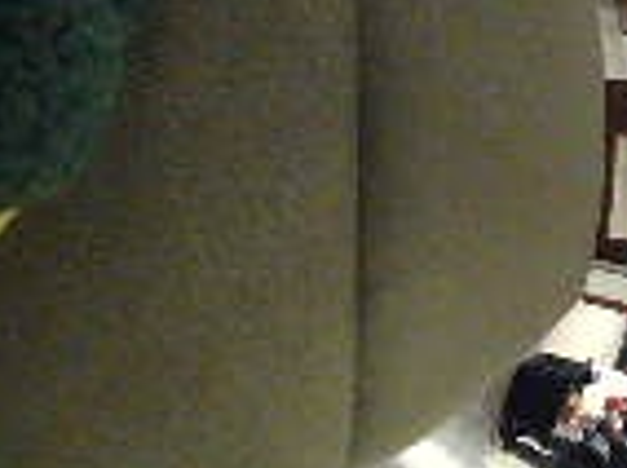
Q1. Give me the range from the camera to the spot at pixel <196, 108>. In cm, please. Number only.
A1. 11.5

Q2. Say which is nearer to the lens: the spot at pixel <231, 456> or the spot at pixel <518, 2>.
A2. spot at pixel <231, 456>

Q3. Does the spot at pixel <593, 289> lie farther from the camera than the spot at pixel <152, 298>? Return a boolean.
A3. True

